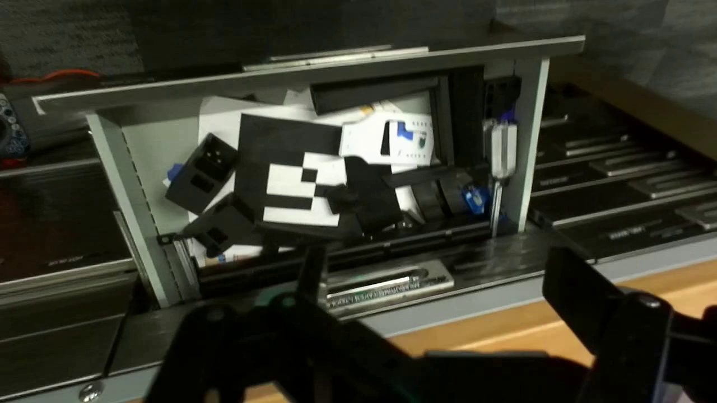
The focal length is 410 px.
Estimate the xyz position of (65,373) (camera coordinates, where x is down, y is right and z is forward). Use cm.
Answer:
(17.3, -30.2, 42.0)

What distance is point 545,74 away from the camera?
514 mm

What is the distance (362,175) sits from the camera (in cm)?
55.2

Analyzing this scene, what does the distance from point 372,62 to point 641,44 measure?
4.751ft

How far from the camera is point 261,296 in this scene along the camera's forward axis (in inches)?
19.80

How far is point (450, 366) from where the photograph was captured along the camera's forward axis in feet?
0.298

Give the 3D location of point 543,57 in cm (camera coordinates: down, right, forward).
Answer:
(-17.8, 22.3, 50.2)

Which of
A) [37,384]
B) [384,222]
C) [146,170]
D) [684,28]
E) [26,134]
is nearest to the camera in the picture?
[37,384]

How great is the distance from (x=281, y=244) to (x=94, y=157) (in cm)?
85.3

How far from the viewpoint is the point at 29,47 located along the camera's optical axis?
1004 millimetres

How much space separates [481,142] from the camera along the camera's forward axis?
1.742 feet

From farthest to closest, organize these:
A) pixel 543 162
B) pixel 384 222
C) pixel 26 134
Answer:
pixel 26 134 → pixel 543 162 → pixel 384 222

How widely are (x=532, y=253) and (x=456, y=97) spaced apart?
8.92 inches

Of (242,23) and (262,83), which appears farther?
(242,23)

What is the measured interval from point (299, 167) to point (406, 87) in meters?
0.170

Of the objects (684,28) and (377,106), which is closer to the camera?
(377,106)

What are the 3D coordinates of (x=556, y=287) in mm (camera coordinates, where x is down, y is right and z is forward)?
(31, 72, 151)

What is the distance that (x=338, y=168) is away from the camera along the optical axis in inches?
21.48

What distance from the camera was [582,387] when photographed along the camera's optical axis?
7.6 cm

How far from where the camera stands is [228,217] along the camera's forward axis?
1.640 ft

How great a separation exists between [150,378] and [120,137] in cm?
26.2

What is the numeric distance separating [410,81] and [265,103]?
17.6 cm

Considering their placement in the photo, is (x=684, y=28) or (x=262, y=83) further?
(x=684, y=28)
